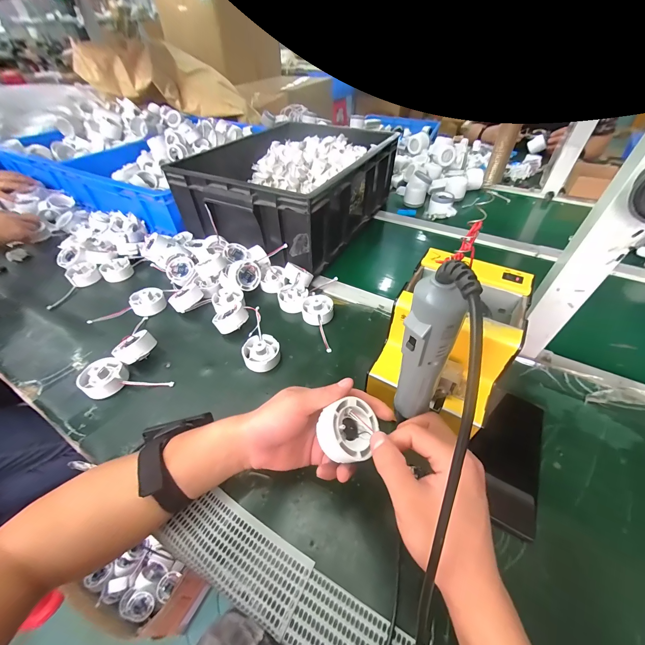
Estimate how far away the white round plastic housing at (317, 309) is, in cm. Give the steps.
Endpoints: (316, 293), (316, 326)
Physical size ≈ 5.7 cm
Size in pixels = 326 − 293 = 33 px
Focal length ≈ 290 px
Depth = focal length × physical size / size in pixels = 290 × 5.7 / 33 = 50.1 cm
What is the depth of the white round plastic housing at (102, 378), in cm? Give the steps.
Endpoints: (86, 395), (120, 362)
Physical size ≈ 6.7 cm
Size in pixels = √((120 − 86)² + (395 − 362)²) = 47 px
Depth = focal length × physical size / size in pixels = 290 × 6.7 / 47 = 41.3 cm
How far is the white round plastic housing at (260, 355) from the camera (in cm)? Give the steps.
Endpoints: (241, 353), (280, 354)
Physical size ≈ 6.1 cm
Size in pixels = √((280 − 241)² + (354 − 353)²) = 39 px
Depth = focal length × physical size / size in pixels = 290 × 6.1 / 39 = 45.4 cm
